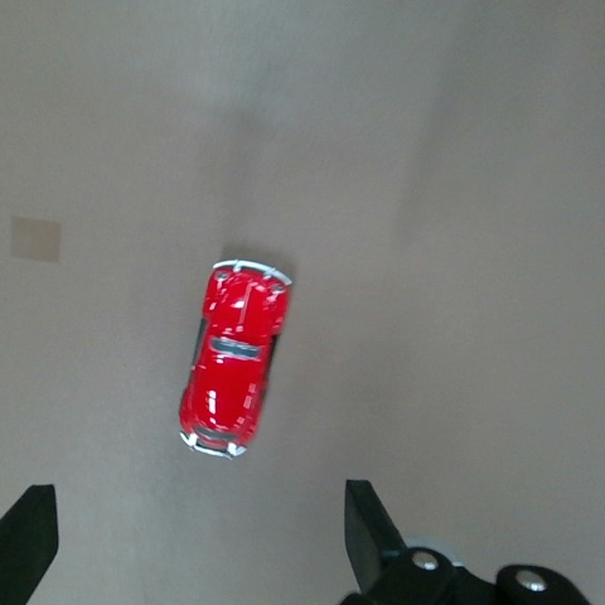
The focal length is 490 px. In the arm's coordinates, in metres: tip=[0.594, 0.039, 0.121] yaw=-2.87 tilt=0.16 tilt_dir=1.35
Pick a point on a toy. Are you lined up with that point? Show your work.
Toy: pixel (233, 359)
Where the gripper would land: (229, 381)
Offset right in the picture ≈ 0.003 m
Offset up in the picture ≈ 0.012 m
Picture right, in the arm's axes = (cos(yaw), sin(yaw)) = (cos(-2.87), sin(-2.87)) = (-0.963, -0.268)
Picture up, in the arm's axes = (-sin(yaw), cos(yaw)) = (0.268, -0.963)
Move = offset right × picture right + offset up × picture up = 0.003 × (-0.963, -0.268) + 0.012 × (0.268, -0.963) = (0.000, -0.012) m
Target = tip + move = (0.594, 0.039) + (0.000, -0.012) = (0.594, 0.027) m
Distance to move = √(0.000² + (-0.012)²) = 0.012 m
Lined up (within 0.02 m)? 0.012 < 0.02, so yes
